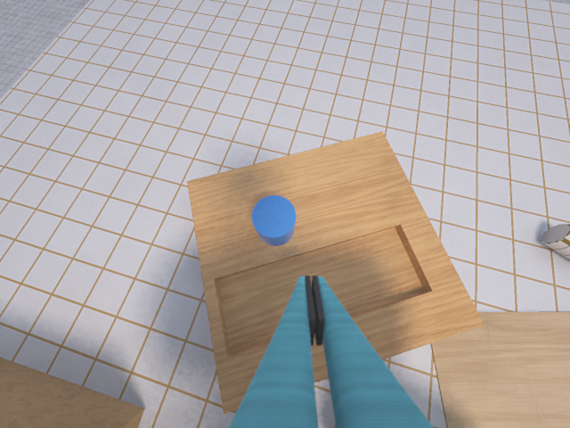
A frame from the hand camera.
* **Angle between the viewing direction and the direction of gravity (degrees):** 19
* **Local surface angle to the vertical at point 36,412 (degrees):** 0
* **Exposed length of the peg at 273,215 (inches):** 1.0
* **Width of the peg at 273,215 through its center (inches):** 1.0
